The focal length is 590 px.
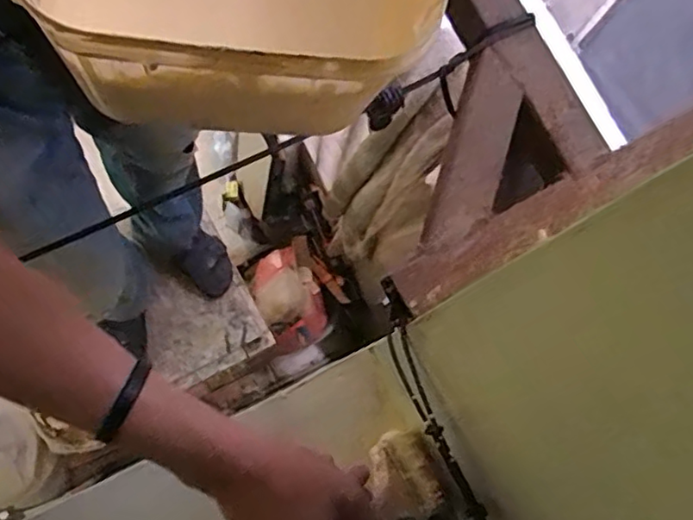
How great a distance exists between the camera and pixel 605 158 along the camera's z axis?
17.42 inches

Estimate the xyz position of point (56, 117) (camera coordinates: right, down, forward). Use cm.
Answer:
(-27.8, -13.6, 54.5)

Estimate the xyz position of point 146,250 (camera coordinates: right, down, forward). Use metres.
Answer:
(-0.439, -0.020, 1.250)

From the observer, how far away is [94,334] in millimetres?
322

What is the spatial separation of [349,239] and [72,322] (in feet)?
2.869

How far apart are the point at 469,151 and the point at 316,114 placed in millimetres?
231

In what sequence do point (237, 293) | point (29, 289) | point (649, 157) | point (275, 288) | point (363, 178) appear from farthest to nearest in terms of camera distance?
point (275, 288) > point (237, 293) > point (363, 178) > point (649, 157) > point (29, 289)

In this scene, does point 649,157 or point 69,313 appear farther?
point 649,157

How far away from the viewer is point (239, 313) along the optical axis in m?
1.323

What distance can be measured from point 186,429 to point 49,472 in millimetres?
1696

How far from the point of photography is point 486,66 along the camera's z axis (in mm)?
452

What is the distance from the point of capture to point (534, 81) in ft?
1.485

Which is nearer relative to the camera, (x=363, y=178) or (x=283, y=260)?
(x=363, y=178)

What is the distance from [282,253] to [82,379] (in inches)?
57.32

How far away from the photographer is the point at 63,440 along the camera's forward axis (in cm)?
173.2

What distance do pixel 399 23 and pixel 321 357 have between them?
195.5 centimetres

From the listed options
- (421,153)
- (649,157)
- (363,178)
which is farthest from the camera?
(363,178)

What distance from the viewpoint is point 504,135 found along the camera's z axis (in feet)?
1.469

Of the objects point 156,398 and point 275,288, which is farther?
point 275,288

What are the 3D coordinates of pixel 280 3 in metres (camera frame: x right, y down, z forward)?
(-0.029, -0.109, 0.256)

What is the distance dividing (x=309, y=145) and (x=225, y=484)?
1.449m

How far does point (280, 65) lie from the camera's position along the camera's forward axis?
0.182 m

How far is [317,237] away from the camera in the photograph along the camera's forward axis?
177.1 cm
